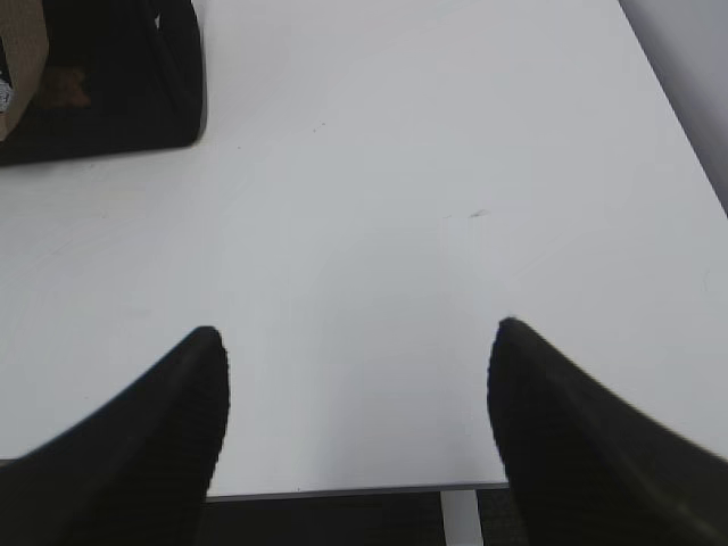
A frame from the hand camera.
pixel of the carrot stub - Not found
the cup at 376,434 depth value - Not in frame
